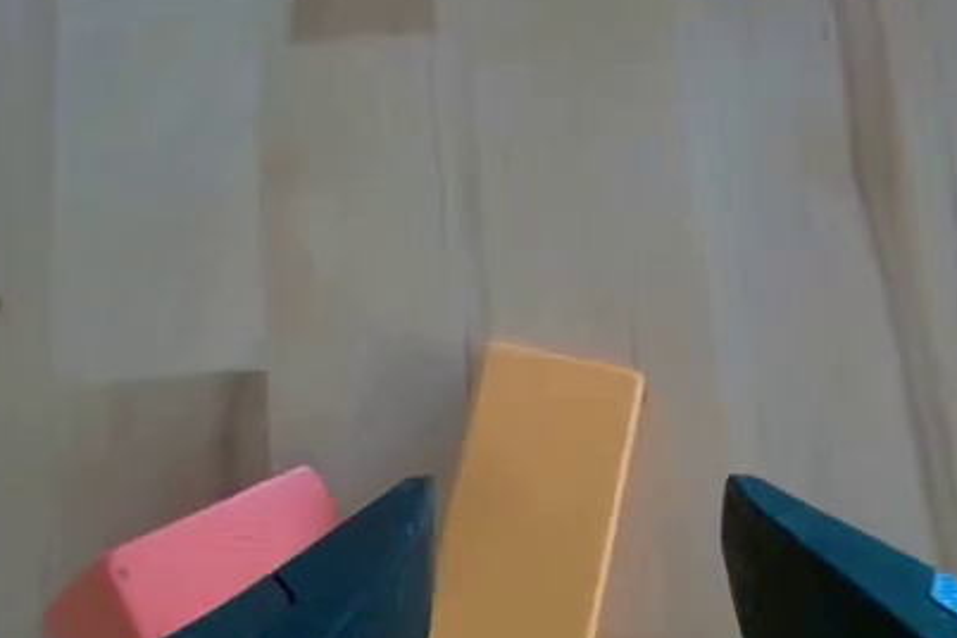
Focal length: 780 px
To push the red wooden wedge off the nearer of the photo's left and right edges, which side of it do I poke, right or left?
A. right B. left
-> A
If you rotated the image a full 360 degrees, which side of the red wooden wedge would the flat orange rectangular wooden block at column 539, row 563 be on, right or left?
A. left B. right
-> B
